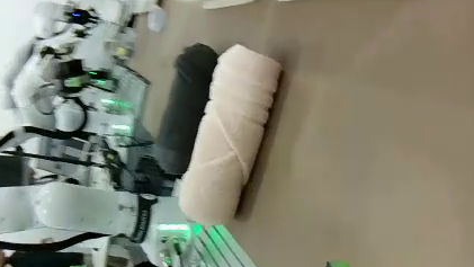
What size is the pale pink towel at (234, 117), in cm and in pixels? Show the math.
Physical size ~ 21.3 cm
Edge pixels: (203, 222), (254, 51)
Size in pixels = sqrt((254 - 203)**2 + (222 - 51)**2) = 178 px
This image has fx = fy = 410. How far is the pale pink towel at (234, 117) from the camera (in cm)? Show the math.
Depth = focal length * physical size / size in pixels = 410 * 21.3 / 178 = 49.1 cm
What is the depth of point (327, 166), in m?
0.38
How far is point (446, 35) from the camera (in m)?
0.27
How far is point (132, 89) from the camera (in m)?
2.33
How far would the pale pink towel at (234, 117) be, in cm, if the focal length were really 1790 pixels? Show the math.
Depth = focal length * physical size / size in pixels = 1790 * 21.3 / 178 = 214.2 cm
